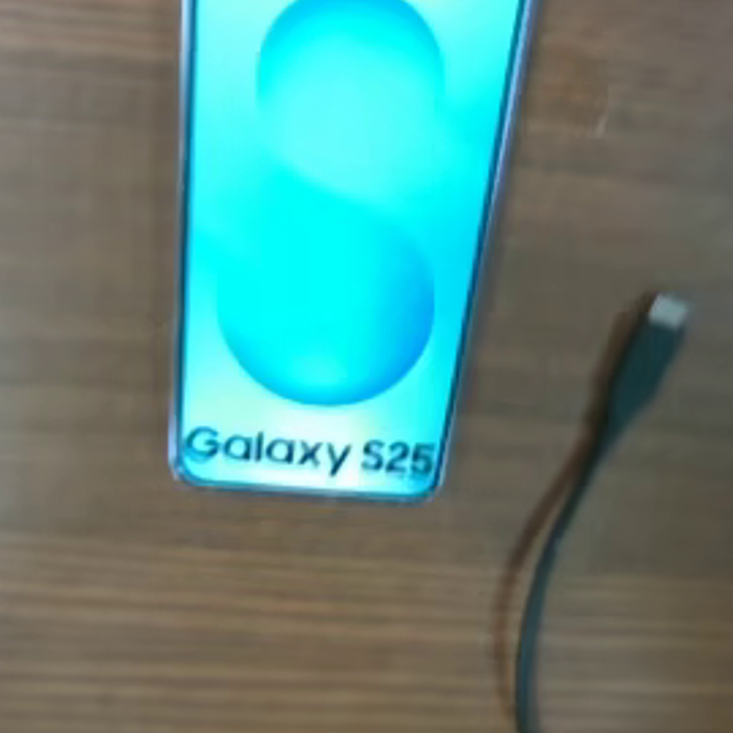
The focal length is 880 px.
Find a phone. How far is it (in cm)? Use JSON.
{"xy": [351, 58], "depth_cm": 18.3}
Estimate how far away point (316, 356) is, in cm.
21.3
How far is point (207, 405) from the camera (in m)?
0.22
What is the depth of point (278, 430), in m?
0.22
